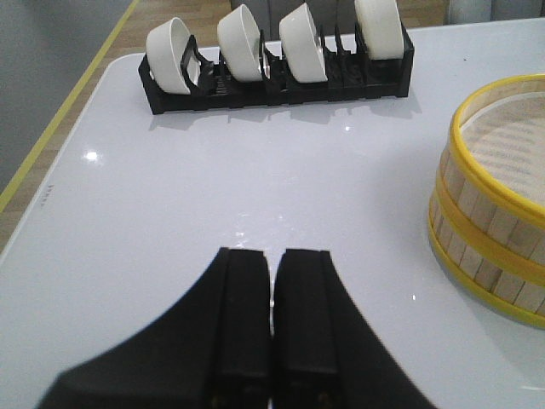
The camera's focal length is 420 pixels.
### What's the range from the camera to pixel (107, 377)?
approximately 6.5 centimetres

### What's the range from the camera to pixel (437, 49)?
approximately 73.9 centimetres

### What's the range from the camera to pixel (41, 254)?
approximately 48.2 centimetres

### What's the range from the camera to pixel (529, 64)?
approximately 68.0 centimetres

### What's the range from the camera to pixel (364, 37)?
approximately 60.4 centimetres

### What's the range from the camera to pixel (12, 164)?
approximately 185.5 centimetres

